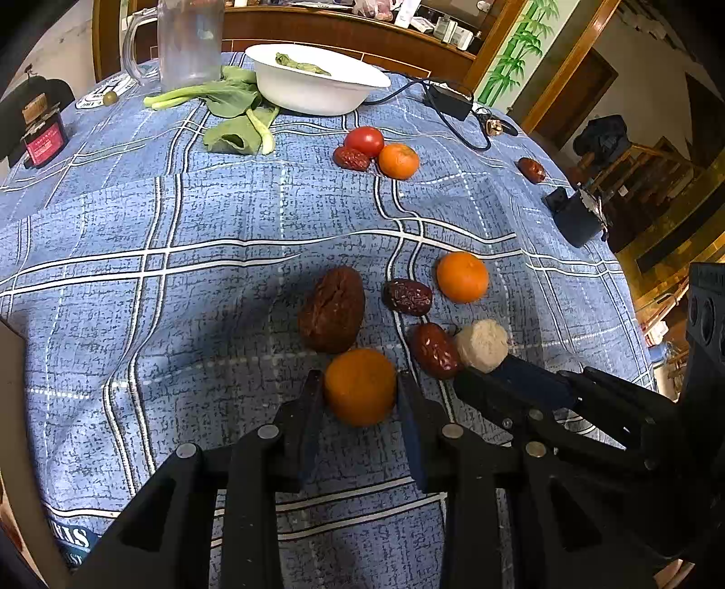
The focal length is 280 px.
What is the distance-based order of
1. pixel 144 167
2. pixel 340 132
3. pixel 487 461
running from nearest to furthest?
pixel 487 461, pixel 144 167, pixel 340 132

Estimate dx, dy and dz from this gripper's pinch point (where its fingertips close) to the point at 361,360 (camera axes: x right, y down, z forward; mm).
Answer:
(0, -12, -19)

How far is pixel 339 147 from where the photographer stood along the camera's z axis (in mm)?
195

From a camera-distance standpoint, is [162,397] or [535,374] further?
[535,374]

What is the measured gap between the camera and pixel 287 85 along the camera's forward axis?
17.8 cm

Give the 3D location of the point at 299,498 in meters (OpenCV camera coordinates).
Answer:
(-0.027, 0.085, 0.099)

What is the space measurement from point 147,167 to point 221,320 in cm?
16.1

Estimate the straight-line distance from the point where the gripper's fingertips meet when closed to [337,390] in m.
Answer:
0.026

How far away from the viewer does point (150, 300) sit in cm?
11.7

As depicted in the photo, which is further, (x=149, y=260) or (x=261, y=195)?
(x=261, y=195)

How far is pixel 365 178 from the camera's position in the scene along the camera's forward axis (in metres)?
0.189

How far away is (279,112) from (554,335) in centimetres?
32.1

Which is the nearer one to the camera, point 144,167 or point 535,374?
point 535,374

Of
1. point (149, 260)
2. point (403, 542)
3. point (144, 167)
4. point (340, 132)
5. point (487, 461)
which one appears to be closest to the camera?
point (487, 461)

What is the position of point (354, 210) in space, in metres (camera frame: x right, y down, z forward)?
(-0.005, -0.064, 0.182)

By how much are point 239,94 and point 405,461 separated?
1.053 ft

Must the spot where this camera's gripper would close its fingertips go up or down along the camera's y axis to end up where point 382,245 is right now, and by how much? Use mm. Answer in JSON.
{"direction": "up", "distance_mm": 68}

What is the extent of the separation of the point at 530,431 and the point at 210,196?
214 millimetres

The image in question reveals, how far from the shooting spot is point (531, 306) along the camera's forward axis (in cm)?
17.3

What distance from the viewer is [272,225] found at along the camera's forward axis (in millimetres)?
160

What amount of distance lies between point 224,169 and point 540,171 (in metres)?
0.375

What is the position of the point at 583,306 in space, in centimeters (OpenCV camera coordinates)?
(22.6, 0.1, 21.8)

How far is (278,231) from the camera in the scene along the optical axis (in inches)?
6.26

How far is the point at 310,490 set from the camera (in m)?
0.102

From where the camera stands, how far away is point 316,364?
0.129m

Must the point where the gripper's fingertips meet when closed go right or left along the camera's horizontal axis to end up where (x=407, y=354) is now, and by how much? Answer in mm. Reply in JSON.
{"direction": "right", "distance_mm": 25}

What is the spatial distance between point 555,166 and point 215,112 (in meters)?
0.524
